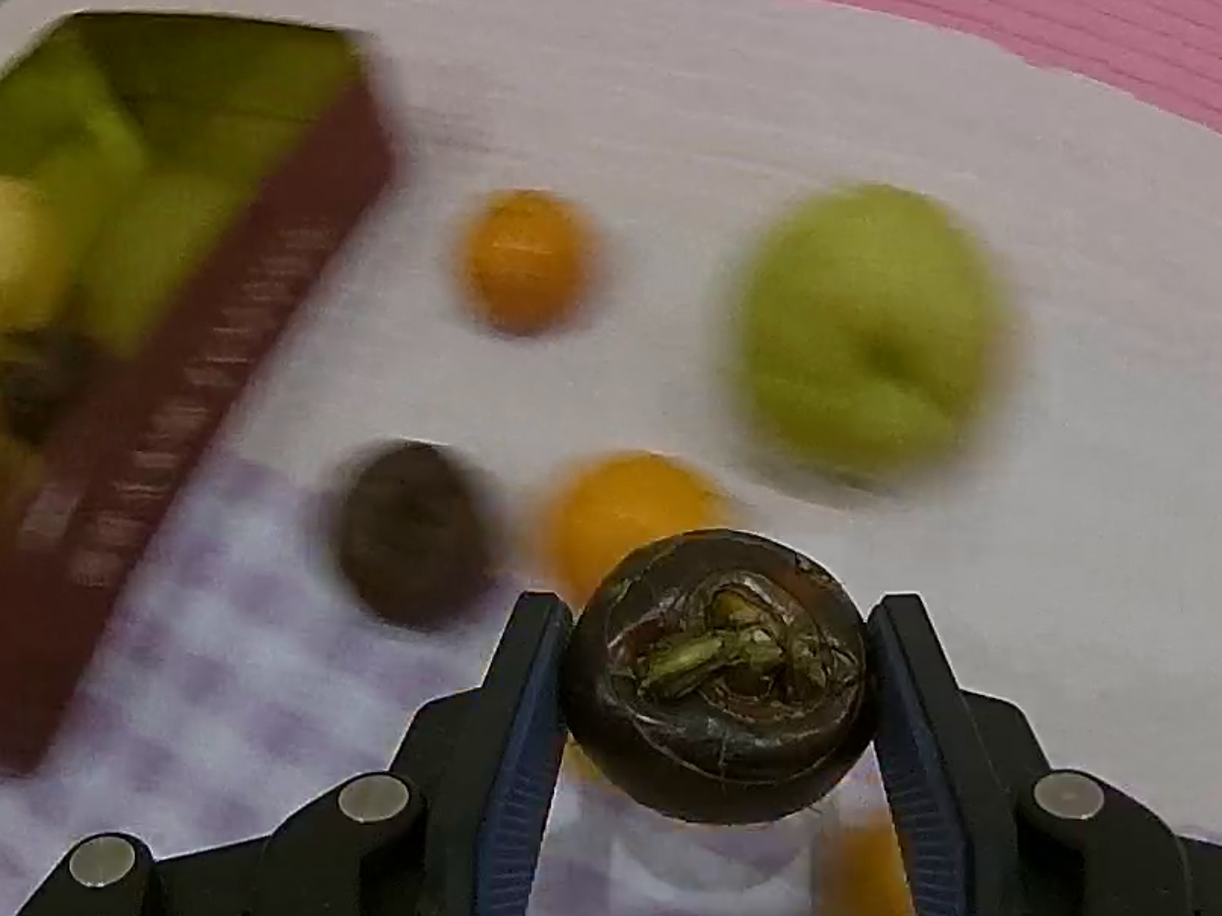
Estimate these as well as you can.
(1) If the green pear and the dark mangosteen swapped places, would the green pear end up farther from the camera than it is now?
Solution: no
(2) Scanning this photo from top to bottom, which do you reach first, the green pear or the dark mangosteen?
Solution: the green pear
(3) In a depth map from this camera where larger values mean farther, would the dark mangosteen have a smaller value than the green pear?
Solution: yes
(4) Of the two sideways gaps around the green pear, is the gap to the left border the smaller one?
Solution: no
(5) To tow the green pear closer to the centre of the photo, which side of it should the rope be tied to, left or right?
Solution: left
